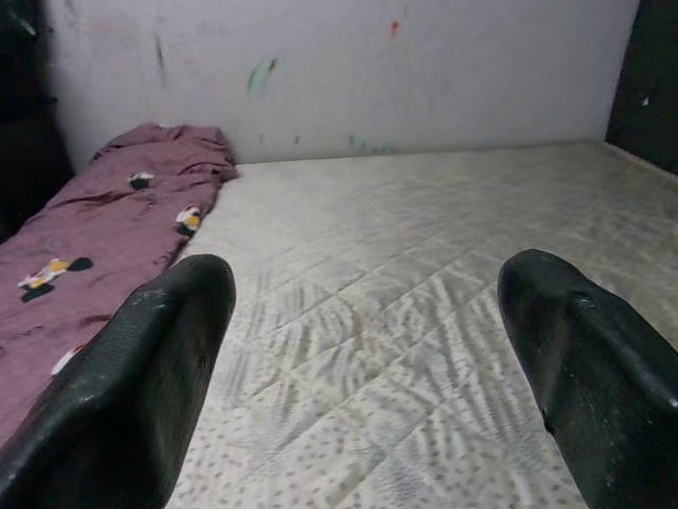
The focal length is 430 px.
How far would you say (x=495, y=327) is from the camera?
65.1cm

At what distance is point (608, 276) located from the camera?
74.7cm

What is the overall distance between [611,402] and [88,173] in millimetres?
1371

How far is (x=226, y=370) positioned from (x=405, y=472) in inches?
11.05

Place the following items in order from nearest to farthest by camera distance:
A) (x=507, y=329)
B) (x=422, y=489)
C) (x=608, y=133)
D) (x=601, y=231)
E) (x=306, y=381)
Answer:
(x=507, y=329) < (x=422, y=489) < (x=306, y=381) < (x=601, y=231) < (x=608, y=133)

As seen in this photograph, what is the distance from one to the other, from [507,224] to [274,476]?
70.3cm

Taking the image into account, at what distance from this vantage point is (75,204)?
108.0 centimetres

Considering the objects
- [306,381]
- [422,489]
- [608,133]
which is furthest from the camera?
[608,133]

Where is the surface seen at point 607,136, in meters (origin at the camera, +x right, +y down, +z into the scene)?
(0.821, -0.360, 1.340)

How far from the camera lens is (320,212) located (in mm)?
1039

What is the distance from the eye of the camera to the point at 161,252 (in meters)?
0.880

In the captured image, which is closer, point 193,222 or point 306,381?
point 306,381

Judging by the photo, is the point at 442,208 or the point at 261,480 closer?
the point at 261,480

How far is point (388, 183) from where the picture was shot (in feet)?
3.843

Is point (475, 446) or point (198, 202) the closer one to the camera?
point (475, 446)

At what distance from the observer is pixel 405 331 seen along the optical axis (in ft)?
2.153

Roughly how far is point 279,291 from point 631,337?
0.726 m

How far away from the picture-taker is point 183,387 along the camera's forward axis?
0.075 metres

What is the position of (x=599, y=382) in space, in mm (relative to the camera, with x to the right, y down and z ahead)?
(39, 20, 65)

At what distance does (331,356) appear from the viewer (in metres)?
0.621

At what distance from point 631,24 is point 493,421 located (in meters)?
1.253

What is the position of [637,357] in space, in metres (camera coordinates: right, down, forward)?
(0.041, 0.014, 0.059)

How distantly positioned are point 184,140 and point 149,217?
369mm
